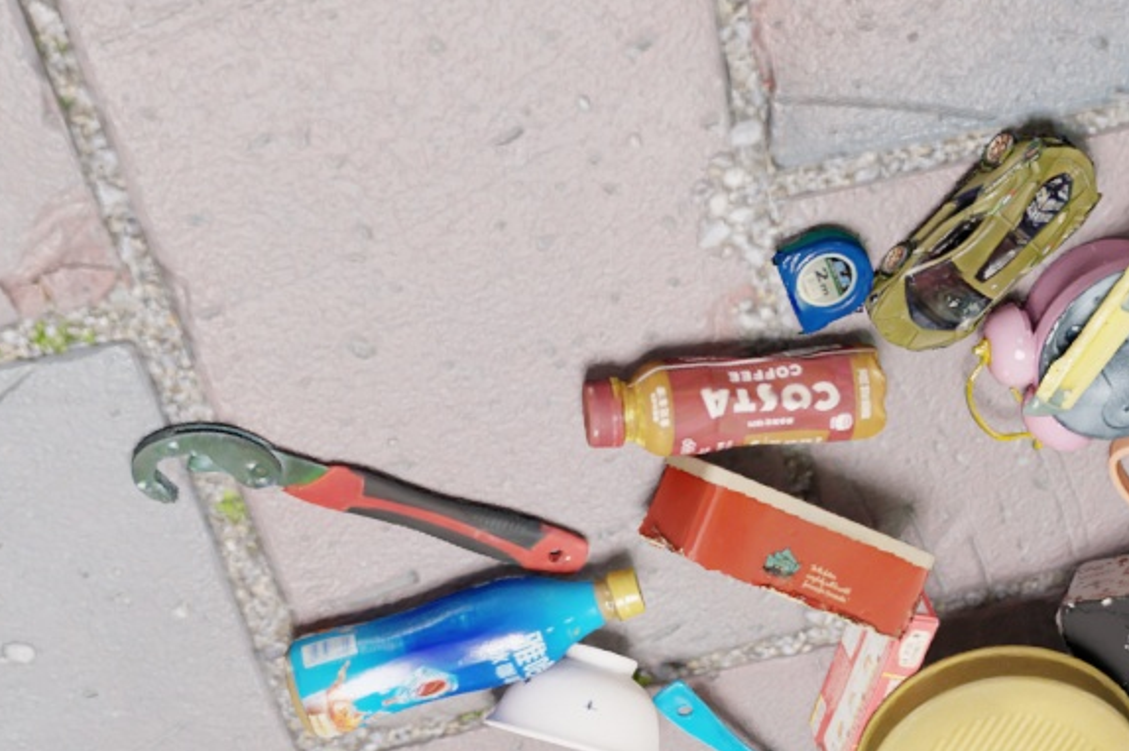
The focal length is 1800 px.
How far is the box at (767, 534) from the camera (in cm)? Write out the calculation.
Opposite edges: (651, 495), (920, 603)
Actual span ~ 17.7 cm
Span in pixels = sqrt((920 - 651)**2 + (603 - 495)**2) = 290 px
Depth = focal length * actual span / span in pixels = 1800 * 17.7 / 290 = 109.9 cm
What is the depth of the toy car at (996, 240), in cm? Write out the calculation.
Opposite edges: (1074, 143), (890, 343)
Actual span ~ 15.8 cm
Span in pixels = sqrt((1074 - 890)**2 + (343 - 143)**2) = 272 px
Depth = focal length * actual span / span in pixels = 1800 * 15.8 / 272 = 104.6 cm
